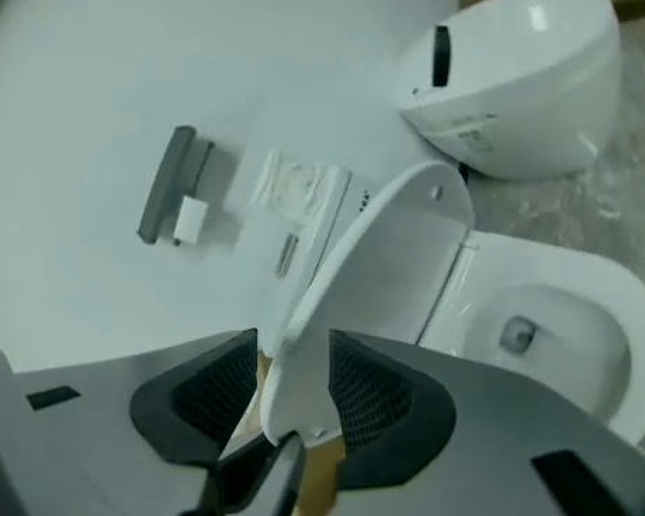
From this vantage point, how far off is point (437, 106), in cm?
I'd say 44 centimetres.
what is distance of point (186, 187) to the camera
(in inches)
Roughly 18 inches from the viewpoint.
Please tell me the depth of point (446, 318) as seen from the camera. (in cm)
About 38 centimetres.
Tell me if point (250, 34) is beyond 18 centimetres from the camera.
yes
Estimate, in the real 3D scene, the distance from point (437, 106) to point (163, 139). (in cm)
Straight line: 71 centimetres.
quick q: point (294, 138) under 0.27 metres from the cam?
no
